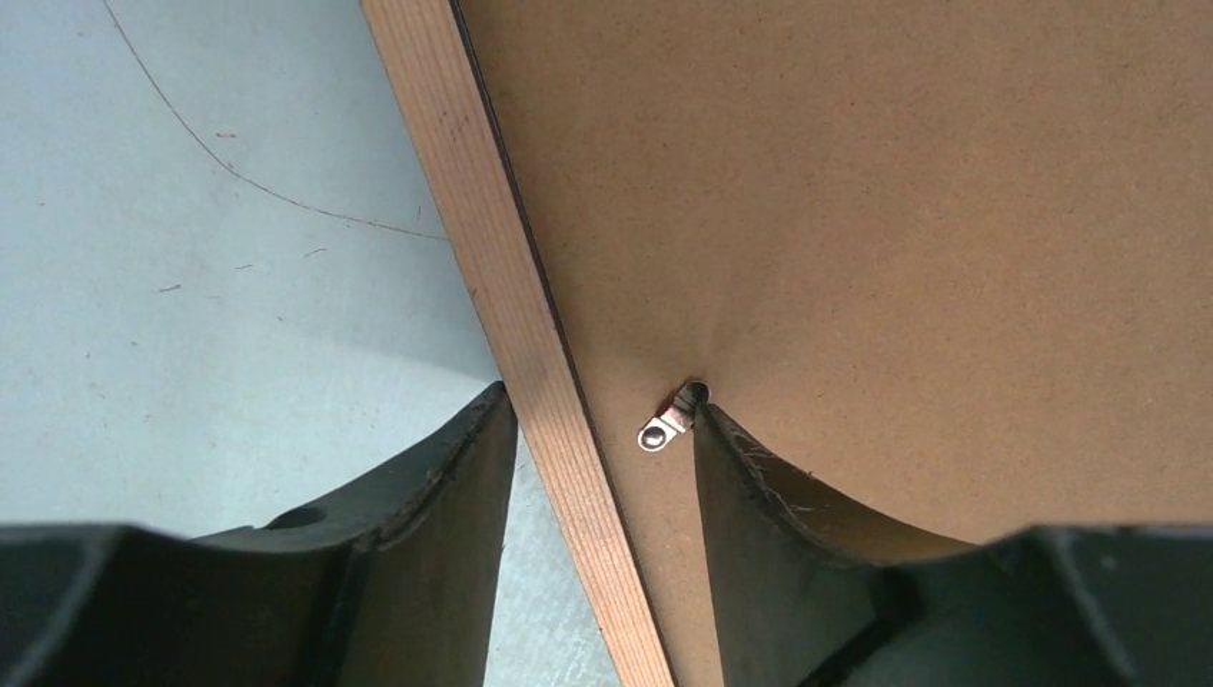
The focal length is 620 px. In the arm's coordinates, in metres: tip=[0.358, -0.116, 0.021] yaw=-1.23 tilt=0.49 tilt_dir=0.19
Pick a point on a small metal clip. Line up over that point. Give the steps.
Small metal clip: at (671, 421)
Going straight down, the gripper lands at: (600, 402)
Offset right in the image: about 0.018 m
Offset up in the image: about -0.005 m
Image right, in the arm's axes = (cos(yaw), sin(yaw)) = (cos(-1.23), sin(-1.23)) = (0.334, -0.942)
Image up, in the arm's axes = (-sin(yaw), cos(yaw)) = (0.942, 0.334)
Move = offset right * image right + offset up * image up = 0.018 * (0.334, -0.942) + (-0.005) * (0.942, 0.334) = (0.001, -0.019) m
Goal = tip + move = (0.358, -0.116) + (0.001, -0.019) = (0.359, -0.135) m
Length of the move = sqrt(0.001^2 + (-0.019)^2) = 0.019 m
Lined up already (within 0.02 m)? 0.019 < 0.02, so yes
